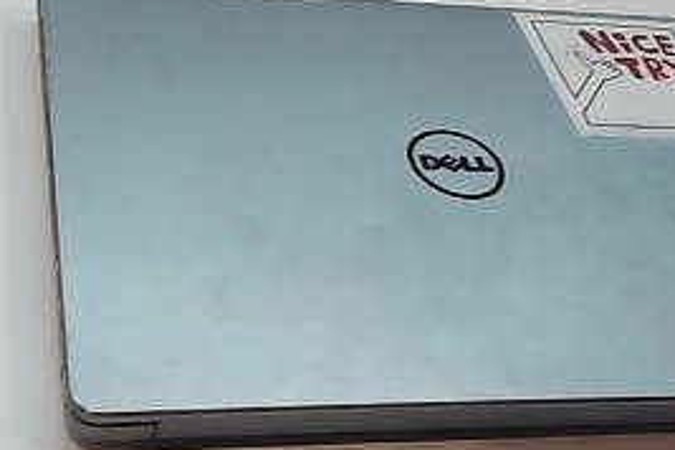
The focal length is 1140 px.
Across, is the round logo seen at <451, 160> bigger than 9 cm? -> No
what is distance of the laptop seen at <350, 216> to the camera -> 43.3 cm
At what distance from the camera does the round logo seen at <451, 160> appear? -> 46.9 cm
